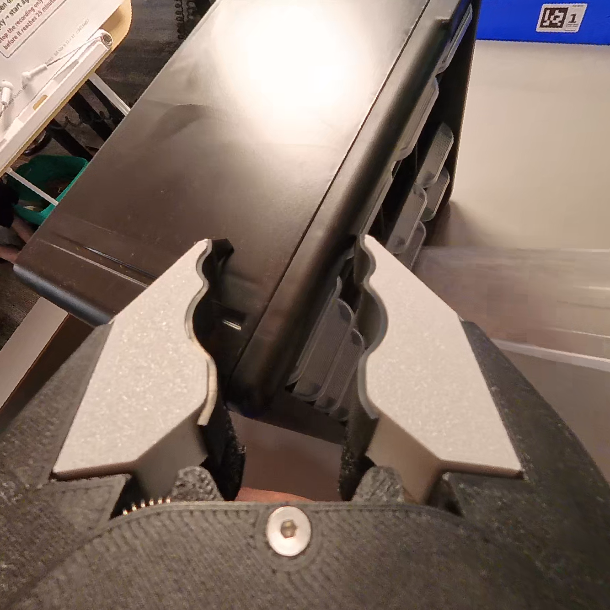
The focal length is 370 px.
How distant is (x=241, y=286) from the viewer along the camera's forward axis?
14.1 centimetres

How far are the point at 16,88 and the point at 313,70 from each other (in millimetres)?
338

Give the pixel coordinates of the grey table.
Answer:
(590, 148)

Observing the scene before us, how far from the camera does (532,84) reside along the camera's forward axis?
0.403 m

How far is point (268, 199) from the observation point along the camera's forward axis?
155mm

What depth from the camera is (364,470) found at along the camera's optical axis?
0.863ft

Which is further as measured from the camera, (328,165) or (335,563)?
(328,165)

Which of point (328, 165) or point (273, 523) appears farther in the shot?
point (328, 165)

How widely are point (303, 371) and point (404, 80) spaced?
143mm

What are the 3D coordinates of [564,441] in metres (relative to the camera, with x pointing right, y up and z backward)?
(0.046, -0.024, -0.069)

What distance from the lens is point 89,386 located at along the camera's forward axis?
75mm

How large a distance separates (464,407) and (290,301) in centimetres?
7.3

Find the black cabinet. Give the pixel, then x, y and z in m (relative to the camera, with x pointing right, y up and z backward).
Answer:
(276, 105), at (-0.015, 0.100, -0.176)

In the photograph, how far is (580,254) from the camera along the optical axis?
219mm

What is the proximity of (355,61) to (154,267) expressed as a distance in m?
0.138

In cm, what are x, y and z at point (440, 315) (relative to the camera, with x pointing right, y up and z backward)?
(3.4, -0.2, -9.7)

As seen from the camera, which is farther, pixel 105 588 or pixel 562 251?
pixel 562 251

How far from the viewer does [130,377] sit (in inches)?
3.05

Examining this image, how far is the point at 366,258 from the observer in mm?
121
